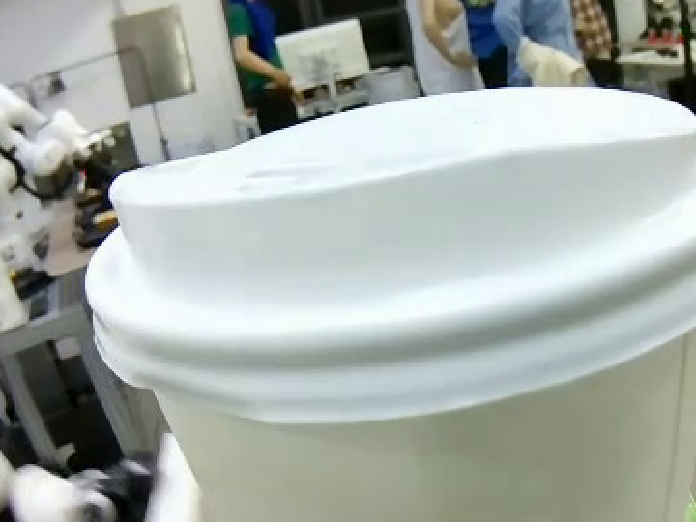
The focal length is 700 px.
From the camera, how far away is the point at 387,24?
6679mm

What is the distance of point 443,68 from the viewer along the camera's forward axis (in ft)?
10.083

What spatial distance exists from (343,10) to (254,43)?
2.476 m

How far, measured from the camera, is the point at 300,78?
193.22 inches

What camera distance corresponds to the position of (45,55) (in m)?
5.676

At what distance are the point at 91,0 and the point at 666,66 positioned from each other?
4.773m

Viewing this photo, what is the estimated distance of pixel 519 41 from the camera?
9.102 ft

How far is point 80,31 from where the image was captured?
5756mm

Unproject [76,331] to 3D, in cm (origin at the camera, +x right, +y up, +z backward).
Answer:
(-83.3, -20.5, -204.3)

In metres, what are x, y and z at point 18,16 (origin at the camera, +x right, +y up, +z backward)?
(-2.928, 2.141, -5.487)

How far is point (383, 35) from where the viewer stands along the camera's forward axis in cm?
668.9

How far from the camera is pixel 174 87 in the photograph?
244.37 inches

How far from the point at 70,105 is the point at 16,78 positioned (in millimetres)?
565

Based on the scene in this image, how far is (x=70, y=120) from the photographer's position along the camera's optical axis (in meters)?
2.153

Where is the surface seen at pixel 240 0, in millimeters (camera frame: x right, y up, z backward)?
(-701, 1633, -4220)
